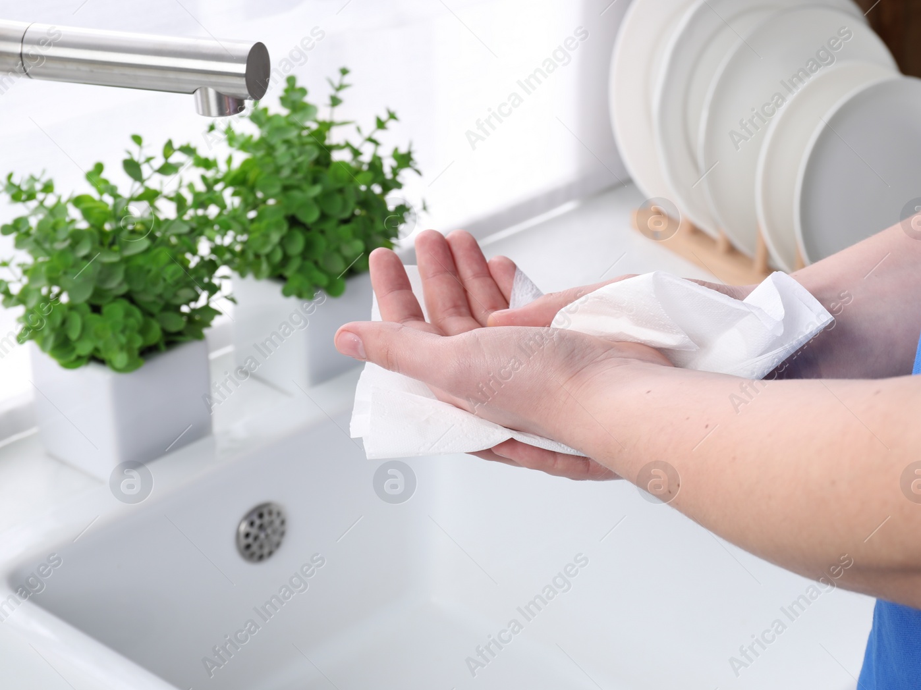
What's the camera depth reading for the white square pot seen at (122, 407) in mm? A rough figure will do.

981 mm

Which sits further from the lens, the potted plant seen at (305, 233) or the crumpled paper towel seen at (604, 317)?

The potted plant

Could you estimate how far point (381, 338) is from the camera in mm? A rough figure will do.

762 mm

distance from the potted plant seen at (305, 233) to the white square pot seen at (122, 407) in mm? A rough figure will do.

184 mm

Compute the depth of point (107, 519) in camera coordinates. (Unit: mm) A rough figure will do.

963 mm

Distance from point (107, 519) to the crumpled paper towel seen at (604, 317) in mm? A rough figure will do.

377 mm

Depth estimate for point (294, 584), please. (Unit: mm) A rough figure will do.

1078 mm

